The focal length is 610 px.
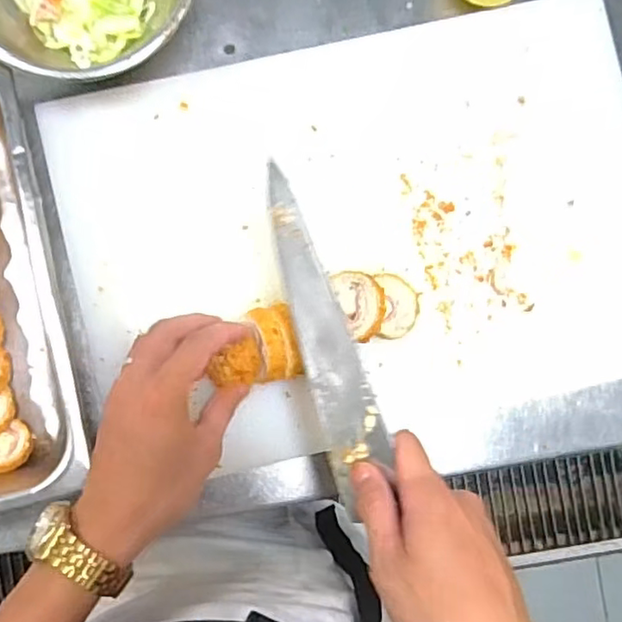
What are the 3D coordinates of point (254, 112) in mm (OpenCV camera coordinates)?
(-45, -155, 495)

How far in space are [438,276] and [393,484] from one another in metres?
0.188

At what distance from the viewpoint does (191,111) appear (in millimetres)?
492

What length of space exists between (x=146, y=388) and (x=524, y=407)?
298 mm

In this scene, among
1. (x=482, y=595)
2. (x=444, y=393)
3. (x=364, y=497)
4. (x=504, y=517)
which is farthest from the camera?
(x=504, y=517)

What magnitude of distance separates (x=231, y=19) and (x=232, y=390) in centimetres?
30.9

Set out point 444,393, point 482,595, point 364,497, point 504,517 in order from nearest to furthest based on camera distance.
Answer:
1. point 482,595
2. point 364,497
3. point 444,393
4. point 504,517

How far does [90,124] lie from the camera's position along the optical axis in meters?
0.478

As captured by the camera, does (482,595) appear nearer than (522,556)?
Yes

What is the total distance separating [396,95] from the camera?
20.18 inches

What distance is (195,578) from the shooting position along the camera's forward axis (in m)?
0.445

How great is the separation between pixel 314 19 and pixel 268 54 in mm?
49

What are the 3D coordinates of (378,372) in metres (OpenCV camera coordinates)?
(0.052, 0.049, 0.475)

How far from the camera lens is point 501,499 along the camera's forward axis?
1.379 meters

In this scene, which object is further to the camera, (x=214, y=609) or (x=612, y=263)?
(x=612, y=263)

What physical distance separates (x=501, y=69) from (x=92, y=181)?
1.103 ft

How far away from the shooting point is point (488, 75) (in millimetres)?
516

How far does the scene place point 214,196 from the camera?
0.486m

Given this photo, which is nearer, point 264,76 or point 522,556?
point 264,76

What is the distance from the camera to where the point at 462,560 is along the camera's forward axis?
0.310 metres

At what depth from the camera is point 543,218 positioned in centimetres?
50.3

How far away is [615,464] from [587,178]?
3.745ft

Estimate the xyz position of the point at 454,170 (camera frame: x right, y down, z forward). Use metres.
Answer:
(0.113, -0.110, 0.501)
